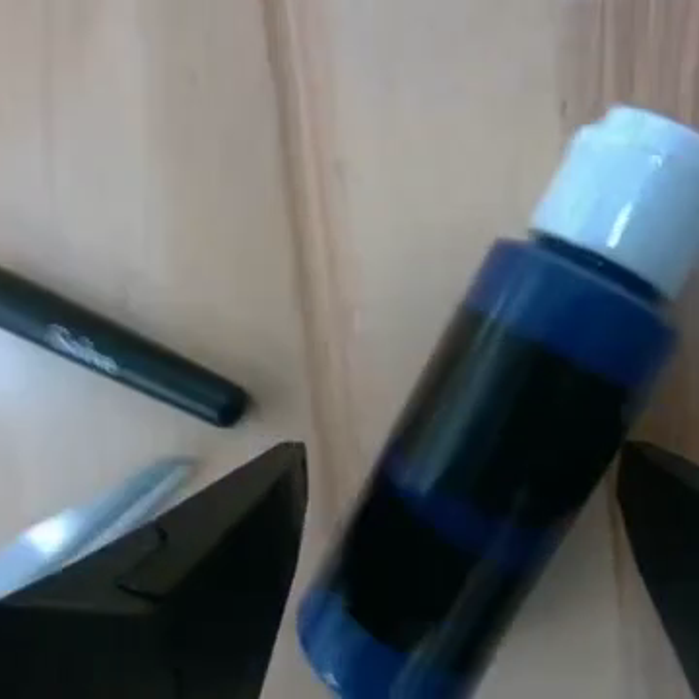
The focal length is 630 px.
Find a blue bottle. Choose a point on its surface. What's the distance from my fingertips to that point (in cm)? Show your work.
Where the fingertips would meet: pixel (467, 465), depth ≈ 11.0 cm
Blue bottle: pixel (552, 350), depth ≈ 8.6 cm
Ahead = object depth - fingertip depth = 8.6 - 11.0 = -2.4 cm
Right of the fingertips ≈ 0.9 cm
Down from the fingertips ≈ -2.0 cm
Total distance = √(ahead² + right² + down²) = √((-2.4)² + 0.9² + (-2.0)²) = 3.3 cm
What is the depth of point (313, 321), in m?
0.13
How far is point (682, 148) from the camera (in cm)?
8.7
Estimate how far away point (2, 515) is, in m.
0.15
